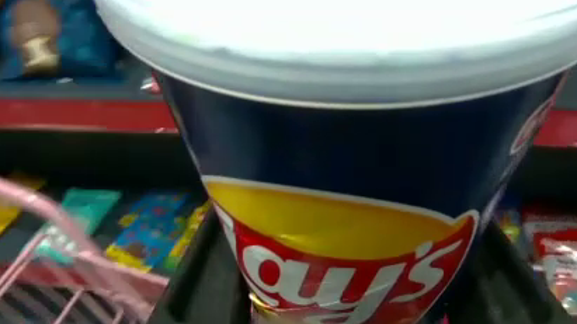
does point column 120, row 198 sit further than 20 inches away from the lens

Yes

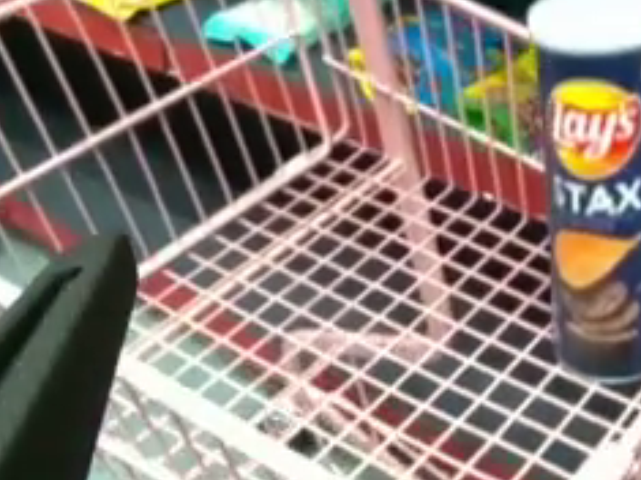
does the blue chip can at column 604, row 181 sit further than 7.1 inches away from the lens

Yes

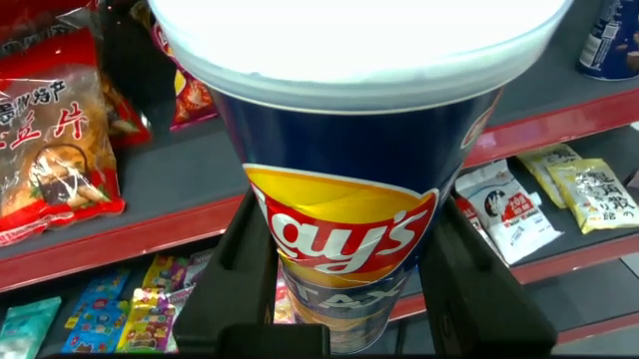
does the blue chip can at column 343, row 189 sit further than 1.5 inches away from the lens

Yes

